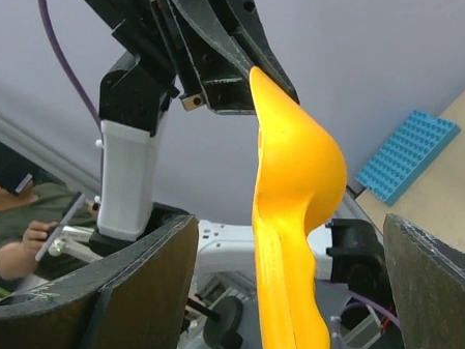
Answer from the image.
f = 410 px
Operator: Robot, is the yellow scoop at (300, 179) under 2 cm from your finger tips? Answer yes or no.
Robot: no
